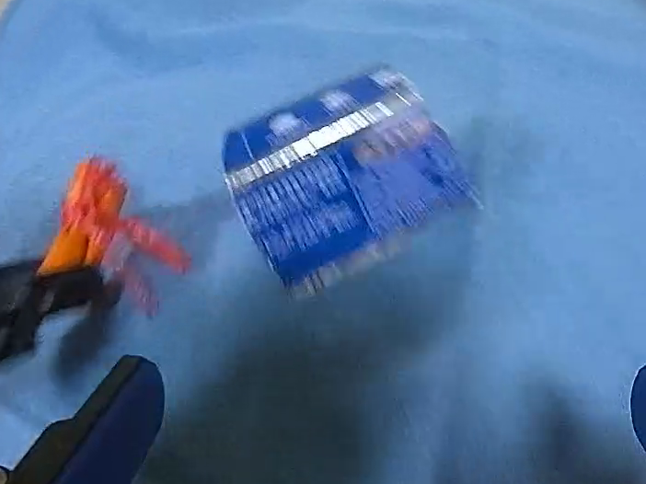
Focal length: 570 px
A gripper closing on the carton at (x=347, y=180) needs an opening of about 85 mm.
